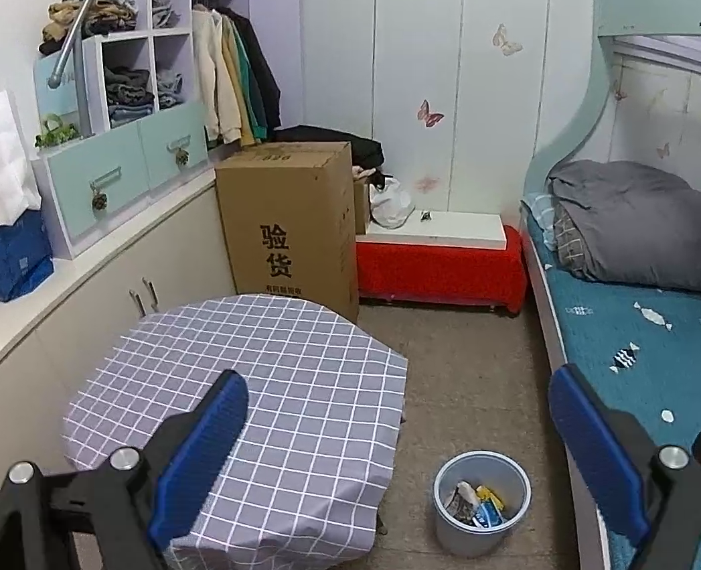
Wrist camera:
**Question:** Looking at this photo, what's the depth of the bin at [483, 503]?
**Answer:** 1.00 metres

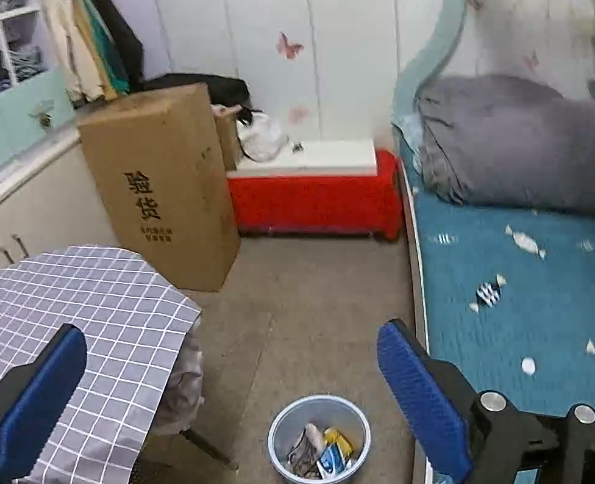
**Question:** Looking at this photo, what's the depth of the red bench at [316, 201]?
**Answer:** 1.71 metres

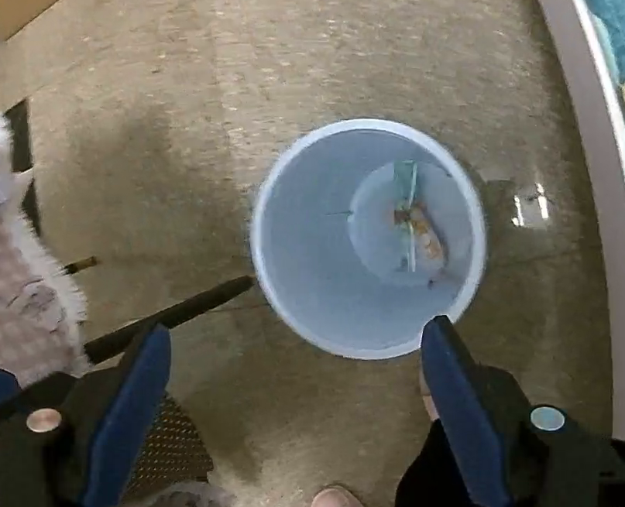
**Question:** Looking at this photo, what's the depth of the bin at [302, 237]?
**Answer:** 0.60 metres

